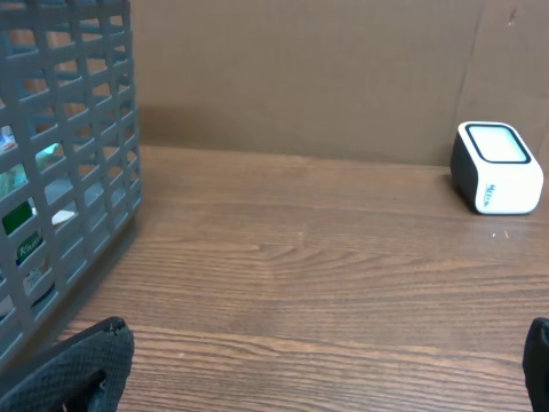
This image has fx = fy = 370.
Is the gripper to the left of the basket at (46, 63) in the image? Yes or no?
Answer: no
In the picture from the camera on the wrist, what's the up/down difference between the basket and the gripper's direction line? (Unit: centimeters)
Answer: 5.2 cm up
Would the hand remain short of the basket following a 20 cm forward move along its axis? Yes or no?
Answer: no
